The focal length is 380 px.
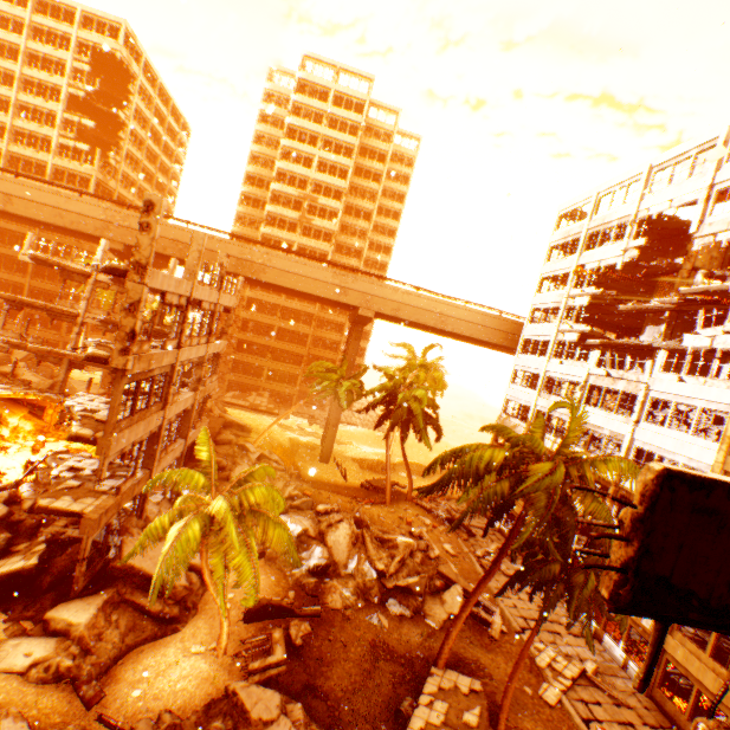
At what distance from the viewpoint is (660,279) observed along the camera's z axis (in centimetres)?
2988

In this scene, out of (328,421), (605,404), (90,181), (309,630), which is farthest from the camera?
(605,404)

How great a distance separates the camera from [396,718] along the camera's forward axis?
14.0 m

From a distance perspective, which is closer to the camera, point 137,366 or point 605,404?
point 137,366

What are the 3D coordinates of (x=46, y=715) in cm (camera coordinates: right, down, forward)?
(-938, 1030, 1095)

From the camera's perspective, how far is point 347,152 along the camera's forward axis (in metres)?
55.7

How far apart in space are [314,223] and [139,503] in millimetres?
43981

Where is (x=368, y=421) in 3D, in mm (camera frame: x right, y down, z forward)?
(504, 9181, 61447)

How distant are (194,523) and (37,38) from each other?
69.7 metres

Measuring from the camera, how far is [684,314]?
27842mm

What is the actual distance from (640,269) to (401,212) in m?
42.2

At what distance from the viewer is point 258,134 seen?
183ft

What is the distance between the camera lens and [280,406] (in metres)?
55.1

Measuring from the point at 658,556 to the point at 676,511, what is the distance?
222 mm

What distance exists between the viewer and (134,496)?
16.7m

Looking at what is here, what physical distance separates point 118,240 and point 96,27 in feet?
106

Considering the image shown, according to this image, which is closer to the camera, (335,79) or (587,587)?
(587,587)

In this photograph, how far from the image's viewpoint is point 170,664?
13.5 meters

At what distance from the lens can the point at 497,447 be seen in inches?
545

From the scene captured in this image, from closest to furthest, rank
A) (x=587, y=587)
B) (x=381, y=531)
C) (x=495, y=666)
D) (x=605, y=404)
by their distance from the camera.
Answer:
(x=587, y=587) → (x=495, y=666) → (x=381, y=531) → (x=605, y=404)

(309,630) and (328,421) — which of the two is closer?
(309,630)

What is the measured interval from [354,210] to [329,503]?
4618 cm

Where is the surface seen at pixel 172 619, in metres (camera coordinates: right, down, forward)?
(-7.73, 10.16, 14.98)
